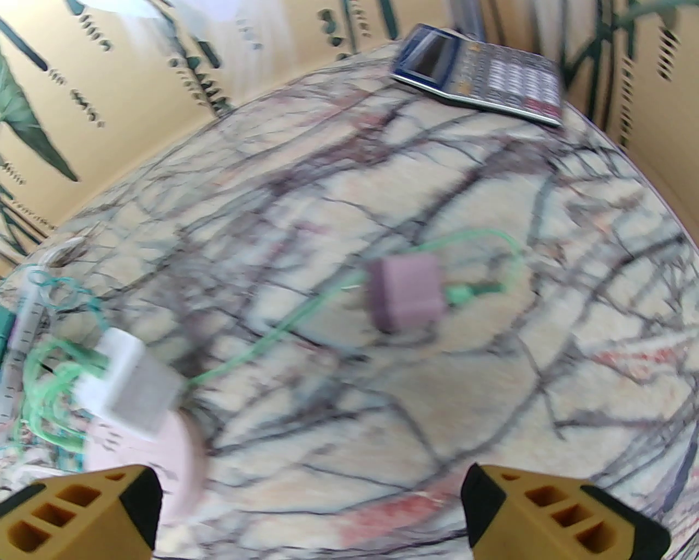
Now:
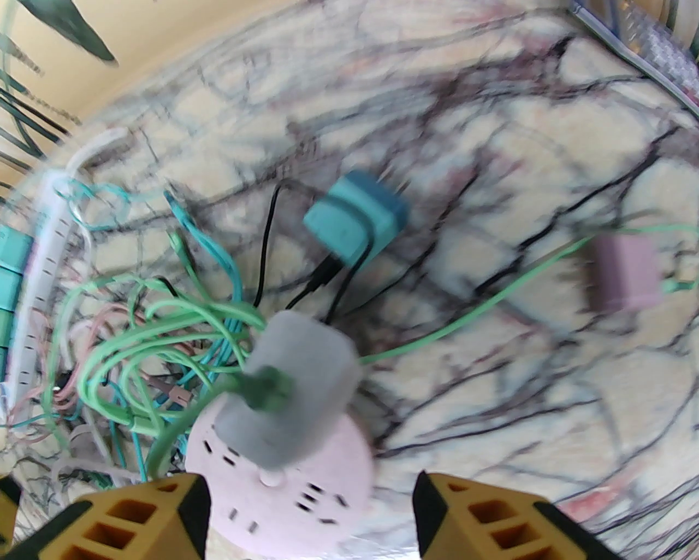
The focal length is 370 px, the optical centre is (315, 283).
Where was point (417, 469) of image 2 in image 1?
[234, 465]
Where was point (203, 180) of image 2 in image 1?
[124, 273]
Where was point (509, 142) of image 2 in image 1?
[315, 214]
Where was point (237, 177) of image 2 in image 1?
[143, 270]
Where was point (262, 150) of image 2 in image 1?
[159, 250]
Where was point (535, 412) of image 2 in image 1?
[326, 417]
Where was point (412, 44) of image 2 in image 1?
[266, 153]
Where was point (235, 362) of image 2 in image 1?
hidden
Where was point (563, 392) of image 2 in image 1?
[351, 400]
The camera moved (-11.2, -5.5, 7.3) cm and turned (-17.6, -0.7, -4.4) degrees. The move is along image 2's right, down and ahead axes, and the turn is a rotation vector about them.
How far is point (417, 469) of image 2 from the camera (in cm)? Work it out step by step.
In image 1: (234, 465)
Lens distortion: too large to triangulate
Depth ~ 17.2 cm
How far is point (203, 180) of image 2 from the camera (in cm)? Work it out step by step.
In image 1: (124, 273)
Lens distortion: too large to triangulate
Depth ~ 27.0 cm
